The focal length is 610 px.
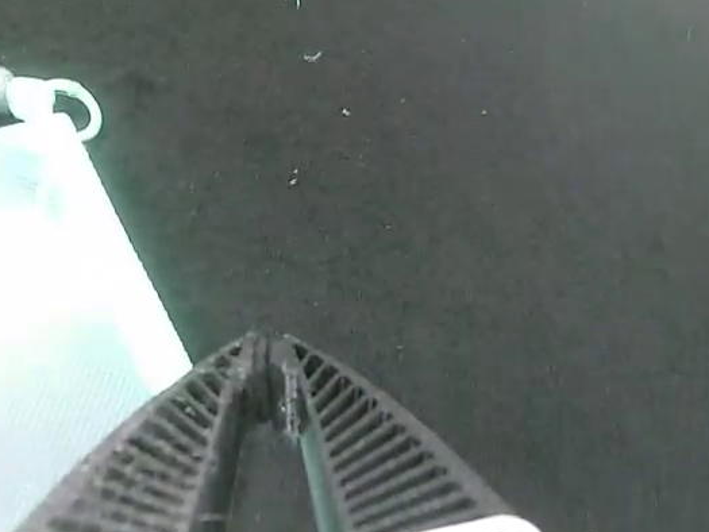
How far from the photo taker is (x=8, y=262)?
0.603 feet

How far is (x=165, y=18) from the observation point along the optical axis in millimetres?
250

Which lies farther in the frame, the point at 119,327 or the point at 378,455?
the point at 119,327

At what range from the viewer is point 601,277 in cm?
24.3

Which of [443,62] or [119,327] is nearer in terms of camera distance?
[119,327]

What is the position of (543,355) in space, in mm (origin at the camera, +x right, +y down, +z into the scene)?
(68, 33, 221)

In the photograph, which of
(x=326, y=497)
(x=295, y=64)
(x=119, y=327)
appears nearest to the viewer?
(x=326, y=497)

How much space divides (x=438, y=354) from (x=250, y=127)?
11.2cm

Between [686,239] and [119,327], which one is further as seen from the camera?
[686,239]

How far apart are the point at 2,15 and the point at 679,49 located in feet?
1.093

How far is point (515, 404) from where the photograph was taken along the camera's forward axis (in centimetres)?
21.0

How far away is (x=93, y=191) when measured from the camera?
0.662 feet

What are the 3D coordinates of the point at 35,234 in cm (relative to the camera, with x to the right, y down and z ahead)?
(-10.0, -1.0, 19.0)

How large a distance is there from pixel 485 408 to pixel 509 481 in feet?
0.079

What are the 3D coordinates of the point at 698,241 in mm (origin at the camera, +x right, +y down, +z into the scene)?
(154, -11, 275)

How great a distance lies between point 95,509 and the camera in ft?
0.284

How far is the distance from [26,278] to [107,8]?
0.122 m

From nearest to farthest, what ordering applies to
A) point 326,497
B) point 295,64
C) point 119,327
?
point 326,497
point 119,327
point 295,64

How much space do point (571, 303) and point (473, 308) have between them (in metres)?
0.041

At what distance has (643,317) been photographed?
0.794ft

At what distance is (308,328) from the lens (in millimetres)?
203

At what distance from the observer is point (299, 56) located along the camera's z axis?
26.1 cm

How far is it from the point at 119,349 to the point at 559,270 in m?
0.162
